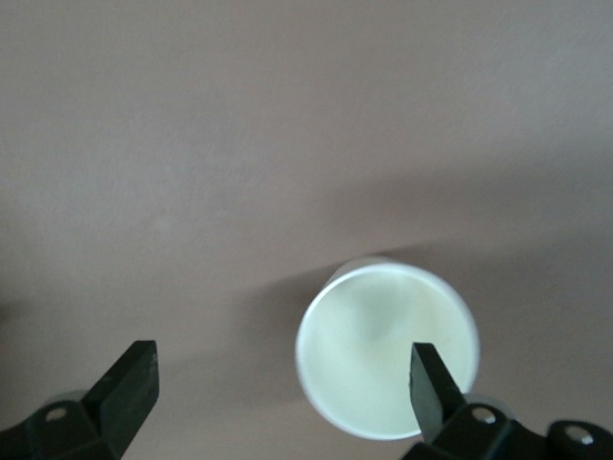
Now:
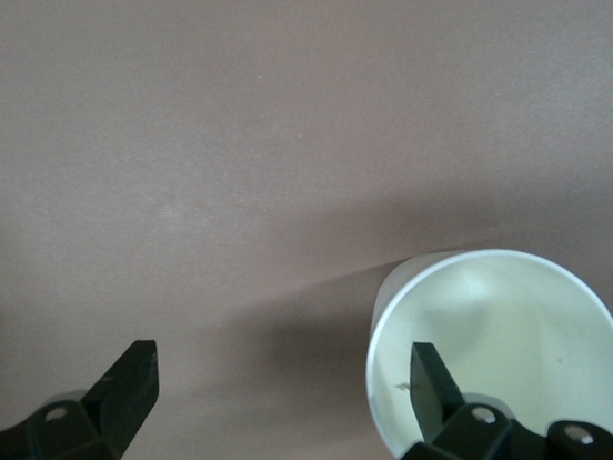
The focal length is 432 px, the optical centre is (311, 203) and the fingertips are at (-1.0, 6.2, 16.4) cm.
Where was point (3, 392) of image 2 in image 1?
[34, 364]
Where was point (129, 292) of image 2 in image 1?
[132, 287]
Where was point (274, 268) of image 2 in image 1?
[246, 267]
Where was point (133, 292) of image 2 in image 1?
[135, 287]
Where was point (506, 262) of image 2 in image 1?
[410, 273]
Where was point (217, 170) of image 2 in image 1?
[198, 189]
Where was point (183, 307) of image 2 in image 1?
[176, 297]
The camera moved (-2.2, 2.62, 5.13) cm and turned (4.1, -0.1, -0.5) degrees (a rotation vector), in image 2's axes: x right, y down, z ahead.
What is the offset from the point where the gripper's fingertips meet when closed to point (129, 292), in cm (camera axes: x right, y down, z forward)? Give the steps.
Same point in image 1: (132, 287)
Lens distortion: small
Corrected for the turn = (132, 287) rotated by (-4.1, 0.1, 0.5) degrees = (129, 318)
Shift in y = 318 - 292 = 26 px
Pixels from centre = 318 - 203 = 115 px
Depth = (focal length * move down - pixels from centre * move ahead) / shift = (432 * 2.62 - 115 * 5.13) / 26 = (1131.84 - 589.95) / 26 = 541.89 / 26 = 20.8 cm
Right of the camera = (x - centre x) * depth / focal length = (129 - 311) * 20.8 / 432 = -8.8 cm
Down from the camera = (y - centre y) * depth / focal length = (292 - 203) * 20.8 / 432 = 4.3 cm
Offset = (right, down, depth) - fingertips = (-8.8, 4.3, 20.8) - (-1.0, 6.2, 16.4) = (-7.8, -1.9, 4.4) cm
Between the fingers? no
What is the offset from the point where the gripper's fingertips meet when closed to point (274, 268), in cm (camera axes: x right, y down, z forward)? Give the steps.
Same point in image 1: (246, 267)
Lens distortion: small
Corrected for the turn = (246, 267) rotated by (-4.1, 0.1, 0.5) degrees = (245, 298)
Shift in y = 298 - 268 = 30 px
Pixels from centre = 298 - 203 = 95 px
Depth = (focal length * move down - pixels from centre * move ahead) / shift = (432 * 2.62 - 95 * 5.13) / 30 = (1131.84 - 487.35) / 30 = 644.49 / 30 = 21.5 cm
Right of the camera = (x - centre x) * depth / focal length = (274 - 311) * 21.5 / 432 = -1.8 cm
Down from the camera = (y - centre y) * depth / focal length = (268 - 203) * 21.5 / 432 = 3.2 cm
Offset = (right, down, depth) - fingertips = (-1.8, 3.2, 21.5) - (-1.0, 6.2, 16.4) = (-0.8, -3.0, 5.1) cm
Between the fingers? no
